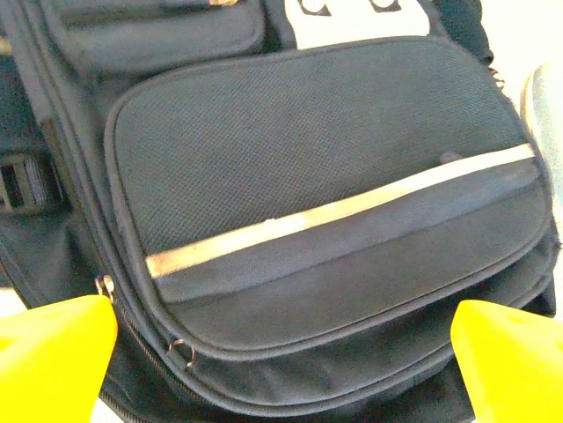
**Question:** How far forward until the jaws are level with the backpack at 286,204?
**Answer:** 82 mm

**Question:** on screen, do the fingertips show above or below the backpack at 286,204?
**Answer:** below

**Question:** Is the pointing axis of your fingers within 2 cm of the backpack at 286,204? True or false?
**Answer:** true

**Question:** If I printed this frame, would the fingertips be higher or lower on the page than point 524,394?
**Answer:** higher

